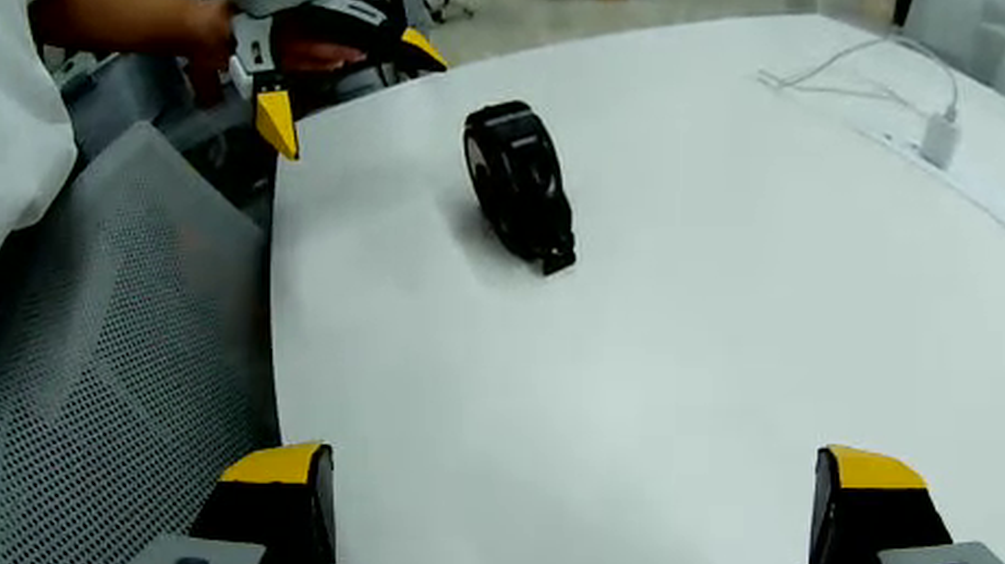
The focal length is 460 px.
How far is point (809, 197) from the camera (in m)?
0.32
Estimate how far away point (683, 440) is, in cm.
18.7
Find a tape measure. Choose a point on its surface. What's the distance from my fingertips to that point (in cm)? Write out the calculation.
Where the fingertips would meet: at (586, 434), depth ~ 12.5 cm
Tape measure: at (513, 164), depth ~ 27.3 cm
Forward = object depth - fingertip depth = 27.3 - 12.5 = 14.8 cm
Right of the fingertips ~ -4.0 cm
Down from the fingertips ~ -9.7 cm
Distance = sqrt(forward**2 + right**2 + down**2) = sqrt(14.8**2 + (-4.0)**2 + (-9.7)**2) = 18.1 cm
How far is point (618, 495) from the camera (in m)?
0.17
